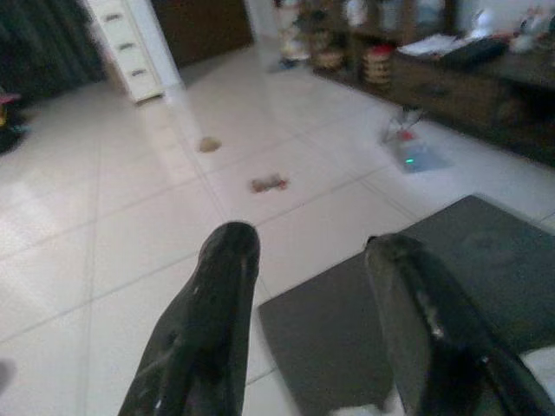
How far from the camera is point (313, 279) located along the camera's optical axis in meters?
0.643

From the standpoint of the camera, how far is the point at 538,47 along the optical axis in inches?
48.48

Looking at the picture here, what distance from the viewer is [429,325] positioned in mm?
65

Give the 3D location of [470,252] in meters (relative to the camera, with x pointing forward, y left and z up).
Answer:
(0.591, -0.320, -0.078)

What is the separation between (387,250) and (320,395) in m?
0.469

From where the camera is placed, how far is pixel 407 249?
85 mm

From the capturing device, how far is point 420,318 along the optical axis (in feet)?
0.222

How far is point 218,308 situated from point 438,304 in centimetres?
4.2

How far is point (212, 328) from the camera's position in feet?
0.201

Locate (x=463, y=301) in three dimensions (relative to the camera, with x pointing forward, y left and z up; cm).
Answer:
(6.8, -3.6, -1.9)

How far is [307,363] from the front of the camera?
1.716 ft

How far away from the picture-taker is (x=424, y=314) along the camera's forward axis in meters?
0.067

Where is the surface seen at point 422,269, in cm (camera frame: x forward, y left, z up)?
(7.6, -3.1, -1.4)

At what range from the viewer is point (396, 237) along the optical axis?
96mm
